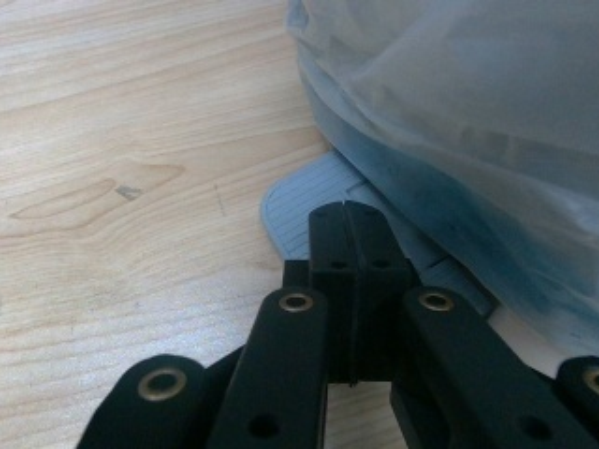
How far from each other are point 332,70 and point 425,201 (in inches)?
1.92

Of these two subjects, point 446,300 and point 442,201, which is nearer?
point 446,300

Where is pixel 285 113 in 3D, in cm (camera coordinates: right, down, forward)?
(-0.6, -4.7, 17.2)

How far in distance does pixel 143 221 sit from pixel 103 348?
0.045m

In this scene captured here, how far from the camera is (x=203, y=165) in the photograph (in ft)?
0.515

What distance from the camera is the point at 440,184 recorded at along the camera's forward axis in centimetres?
9.7

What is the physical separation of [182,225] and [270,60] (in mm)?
98

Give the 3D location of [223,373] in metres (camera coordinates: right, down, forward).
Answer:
(-0.012, 0.024, 0.065)

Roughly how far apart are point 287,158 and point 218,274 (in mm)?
54

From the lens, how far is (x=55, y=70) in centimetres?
19.9

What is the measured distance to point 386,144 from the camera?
0.348ft

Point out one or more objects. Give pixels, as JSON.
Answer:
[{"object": "bag", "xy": [517, 141]}]

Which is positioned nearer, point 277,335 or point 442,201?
point 277,335

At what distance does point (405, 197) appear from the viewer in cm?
11.3

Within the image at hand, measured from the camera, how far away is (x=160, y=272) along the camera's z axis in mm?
131

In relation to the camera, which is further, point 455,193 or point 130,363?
point 130,363

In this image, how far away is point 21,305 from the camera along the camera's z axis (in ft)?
0.416

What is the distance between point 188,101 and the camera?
18.0 cm
